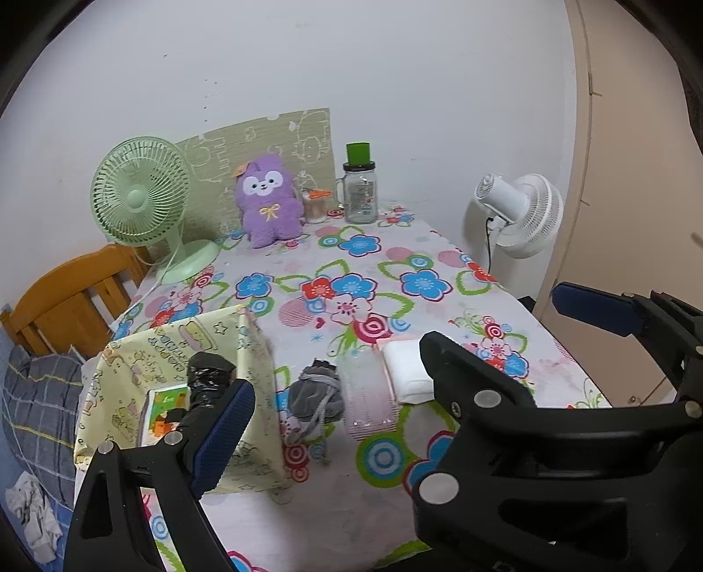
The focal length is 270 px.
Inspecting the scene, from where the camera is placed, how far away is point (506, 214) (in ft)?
2.230

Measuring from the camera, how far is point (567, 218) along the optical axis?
0.906 meters

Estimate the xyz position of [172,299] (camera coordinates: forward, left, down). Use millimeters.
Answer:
(447, 357, -16)

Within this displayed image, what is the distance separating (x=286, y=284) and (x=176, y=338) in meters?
0.226

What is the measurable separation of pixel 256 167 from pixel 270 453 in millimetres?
595

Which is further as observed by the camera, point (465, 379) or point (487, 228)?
point (487, 228)

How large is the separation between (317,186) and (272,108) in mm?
246

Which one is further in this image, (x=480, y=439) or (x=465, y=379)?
(x=465, y=379)

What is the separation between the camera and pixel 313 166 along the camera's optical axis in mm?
622

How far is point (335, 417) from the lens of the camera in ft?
0.825

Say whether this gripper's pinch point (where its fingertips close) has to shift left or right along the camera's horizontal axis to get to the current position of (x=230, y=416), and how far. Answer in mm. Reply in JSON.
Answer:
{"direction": "left", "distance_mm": 46}

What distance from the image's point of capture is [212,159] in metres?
0.524

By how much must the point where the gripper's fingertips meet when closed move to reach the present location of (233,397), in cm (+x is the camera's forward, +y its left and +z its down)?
(-3.6, 4.7, 0.0)

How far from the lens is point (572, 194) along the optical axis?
0.833 meters

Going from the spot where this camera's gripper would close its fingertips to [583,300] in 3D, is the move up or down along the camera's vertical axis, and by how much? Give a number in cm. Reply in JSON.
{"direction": "up", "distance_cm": 3.9}

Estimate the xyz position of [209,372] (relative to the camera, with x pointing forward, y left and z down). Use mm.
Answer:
(224, 136, 60)

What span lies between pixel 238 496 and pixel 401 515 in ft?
0.489

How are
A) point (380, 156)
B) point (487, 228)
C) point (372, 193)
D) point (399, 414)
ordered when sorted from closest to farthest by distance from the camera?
point (399, 414), point (372, 193), point (380, 156), point (487, 228)

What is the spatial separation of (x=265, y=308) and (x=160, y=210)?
0.281 m

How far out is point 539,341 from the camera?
0.993 feet

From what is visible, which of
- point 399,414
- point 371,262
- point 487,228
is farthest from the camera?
point 487,228

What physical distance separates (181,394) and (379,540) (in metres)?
0.245

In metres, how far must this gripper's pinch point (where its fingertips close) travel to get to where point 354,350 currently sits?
0.195

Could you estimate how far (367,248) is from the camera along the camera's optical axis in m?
0.516

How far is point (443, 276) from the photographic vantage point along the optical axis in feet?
1.401

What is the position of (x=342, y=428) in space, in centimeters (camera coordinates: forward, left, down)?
(24.9, 1.2, 11.9)

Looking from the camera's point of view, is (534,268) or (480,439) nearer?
(480,439)
